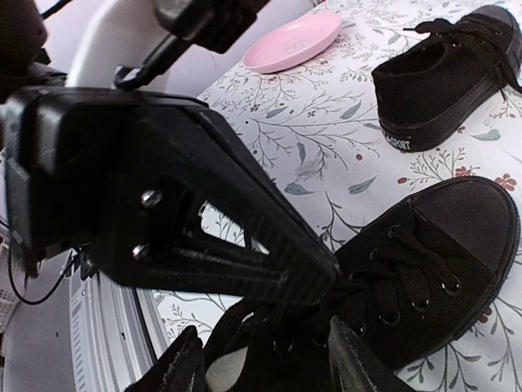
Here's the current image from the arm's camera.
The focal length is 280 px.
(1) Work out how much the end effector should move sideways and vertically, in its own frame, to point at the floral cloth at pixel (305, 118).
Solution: right: 50 millimeters; up: 34 millimeters
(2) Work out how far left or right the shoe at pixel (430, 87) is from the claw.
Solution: right: 128 millimeters
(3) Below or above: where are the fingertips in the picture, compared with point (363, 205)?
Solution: below
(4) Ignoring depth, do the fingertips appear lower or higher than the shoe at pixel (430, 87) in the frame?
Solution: lower
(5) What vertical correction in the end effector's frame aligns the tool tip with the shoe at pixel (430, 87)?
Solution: up: 86 millimeters
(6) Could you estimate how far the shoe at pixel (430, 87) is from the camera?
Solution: ~176 millimeters
